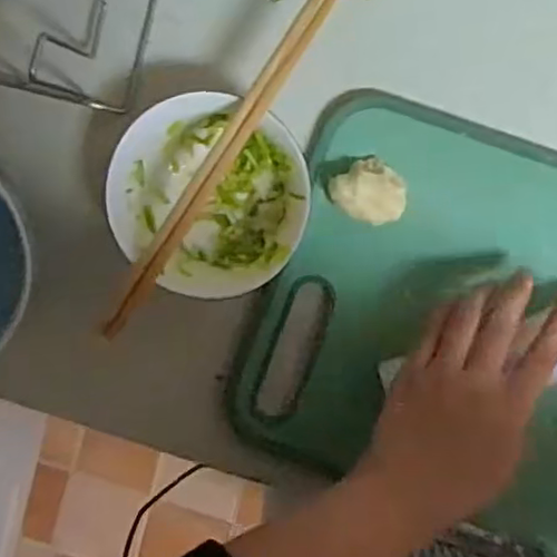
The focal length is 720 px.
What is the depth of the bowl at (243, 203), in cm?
46.3
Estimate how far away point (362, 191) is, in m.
0.446
